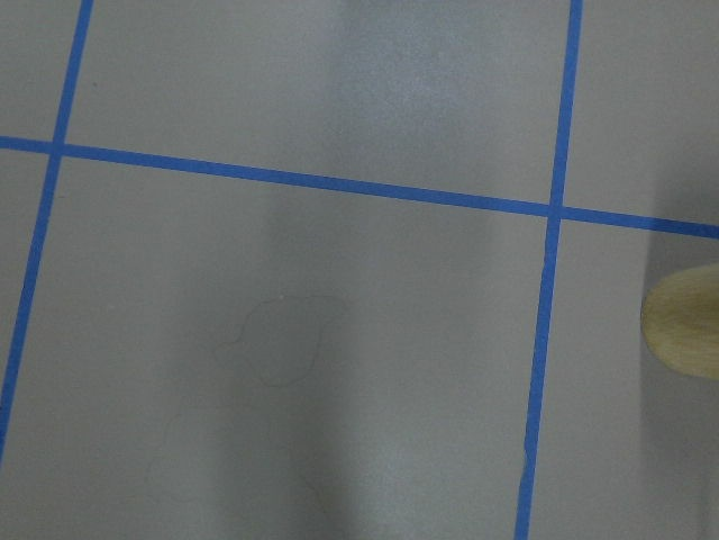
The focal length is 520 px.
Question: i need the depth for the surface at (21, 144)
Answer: 42 centimetres

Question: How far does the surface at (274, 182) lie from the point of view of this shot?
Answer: 41 centimetres

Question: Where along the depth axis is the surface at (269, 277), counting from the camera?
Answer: 41 centimetres

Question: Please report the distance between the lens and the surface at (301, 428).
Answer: 39 centimetres

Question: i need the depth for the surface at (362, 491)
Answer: 39 centimetres

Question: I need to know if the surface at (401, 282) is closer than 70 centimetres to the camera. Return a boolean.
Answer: true

